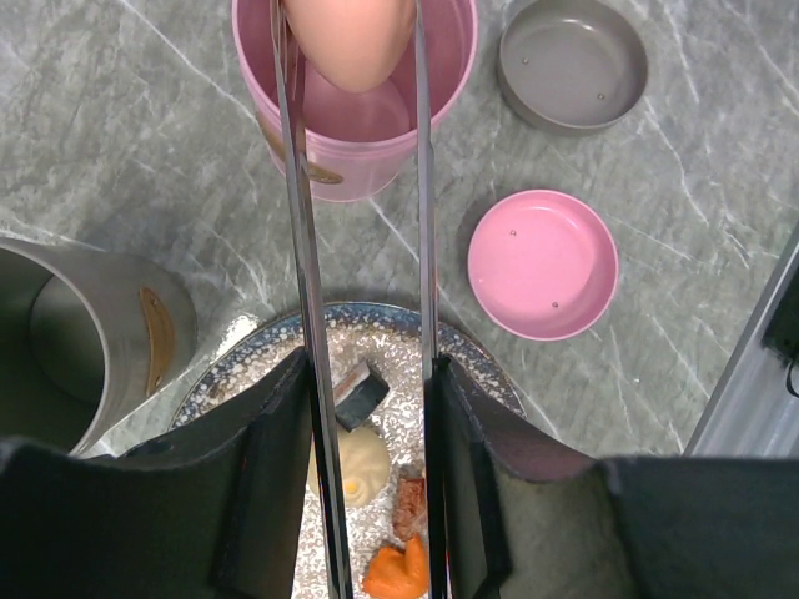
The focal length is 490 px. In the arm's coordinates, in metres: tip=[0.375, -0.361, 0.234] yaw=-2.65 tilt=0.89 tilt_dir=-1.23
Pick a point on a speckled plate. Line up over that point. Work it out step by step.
Speckled plate: at (378, 333)
Where the gripper would land: (340, 326)
Gap right in the image ≈ 0.028 m
Gap up in the image ≈ -0.006 m
Image right, in the arm's axes = (cos(yaw), sin(yaw)) = (cos(-2.65), sin(-2.65)) = (-0.882, -0.472)
Image up, in the arm's axes = (-sin(yaw), cos(yaw)) = (0.472, -0.882)
Move = gap right × image right + gap up × image up = 0.028 × (-0.882, -0.472) + (-0.006) × (0.472, -0.882) = (-0.028, -0.008) m
New position = tip + move = (0.375, -0.361) + (-0.028, -0.008) = (0.347, -0.369) m
Length of the move = √((-0.028)² + (-0.008)²) = 0.029 m
Lined up to begin with (within 0.02 m)? 0.029 ≥ 0.02, so no
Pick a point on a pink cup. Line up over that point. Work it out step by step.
Pink cup: at (372, 119)
Where the gripper would land: (340, 326)
Gap right in the image ≈ 0.022 m
Gap up in the image ≈ 0.151 m
Image right, in the arm's axes = (cos(yaw), sin(yaw)) = (cos(-2.65), sin(-2.65)) = (-0.882, -0.472)
Image up, in the arm's axes = (-sin(yaw), cos(yaw)) = (0.472, -0.882)
Move = gap right × image right + gap up × image up = 0.022 × (-0.882, -0.472) + 0.151 × (0.472, -0.882) = (0.052, -0.144) m
New position = tip + move = (0.375, -0.361) + (0.052, -0.144) = (0.427, -0.505) m
Length of the move = √(0.052² + (-0.144)²) = 0.153 m
Lined up to begin with (within 0.02 m)? 0.153 ≥ 0.02, so no
